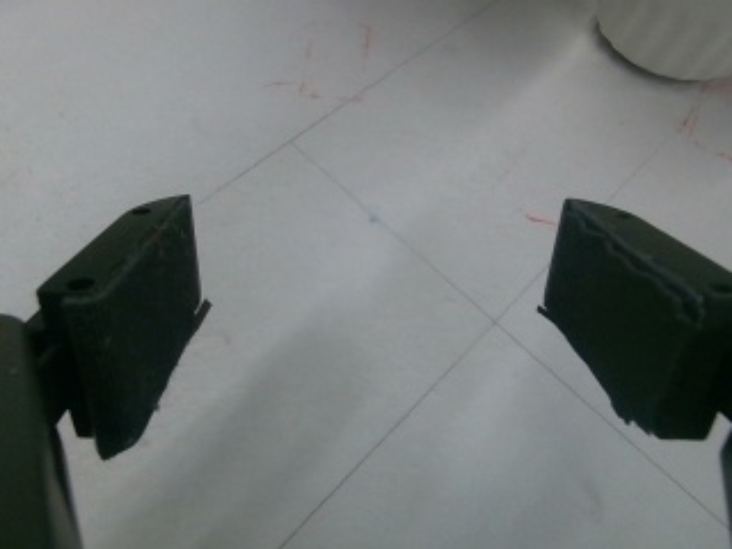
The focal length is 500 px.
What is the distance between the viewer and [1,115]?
0.554ft

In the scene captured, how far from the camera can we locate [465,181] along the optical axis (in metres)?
0.174

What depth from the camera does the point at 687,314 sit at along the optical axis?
2.84 inches

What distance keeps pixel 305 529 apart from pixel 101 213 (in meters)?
0.113

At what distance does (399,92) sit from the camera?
0.190 meters

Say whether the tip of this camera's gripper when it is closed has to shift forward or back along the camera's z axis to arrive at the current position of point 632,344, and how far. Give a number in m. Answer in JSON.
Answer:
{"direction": "back", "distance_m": 0.024}

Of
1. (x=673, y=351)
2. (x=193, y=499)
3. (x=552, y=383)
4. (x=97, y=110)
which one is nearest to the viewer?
(x=673, y=351)

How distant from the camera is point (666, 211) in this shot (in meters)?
0.175

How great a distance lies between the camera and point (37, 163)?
161 millimetres

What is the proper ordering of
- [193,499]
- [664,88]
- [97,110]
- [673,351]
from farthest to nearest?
[664,88] → [97,110] → [193,499] → [673,351]

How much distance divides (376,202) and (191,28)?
110 millimetres

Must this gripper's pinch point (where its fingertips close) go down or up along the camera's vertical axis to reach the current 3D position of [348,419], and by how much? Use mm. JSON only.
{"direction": "down", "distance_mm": 44}

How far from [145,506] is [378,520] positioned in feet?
0.190

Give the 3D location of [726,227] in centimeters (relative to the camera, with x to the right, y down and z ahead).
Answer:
(12.2, -1.6, 17.4)

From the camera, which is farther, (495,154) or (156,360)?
(495,154)

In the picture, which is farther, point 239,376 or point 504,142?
point 504,142

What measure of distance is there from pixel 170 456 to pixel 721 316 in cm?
12.1

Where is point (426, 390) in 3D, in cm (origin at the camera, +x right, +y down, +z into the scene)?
(1.7, 3.2, 14.0)

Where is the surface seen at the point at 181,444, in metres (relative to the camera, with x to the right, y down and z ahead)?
(-0.048, 0.044, 0.127)

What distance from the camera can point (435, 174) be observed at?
17.4 cm

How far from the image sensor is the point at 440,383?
0.463 ft

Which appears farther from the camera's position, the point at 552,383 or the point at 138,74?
the point at 138,74

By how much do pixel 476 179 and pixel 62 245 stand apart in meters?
0.137

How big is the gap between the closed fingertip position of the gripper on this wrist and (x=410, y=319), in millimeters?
47

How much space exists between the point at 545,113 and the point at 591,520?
0.140 metres

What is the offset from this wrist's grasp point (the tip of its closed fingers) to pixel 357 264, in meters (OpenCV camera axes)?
(-0.002, 0.001, 0.048)

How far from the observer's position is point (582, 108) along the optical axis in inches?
7.67
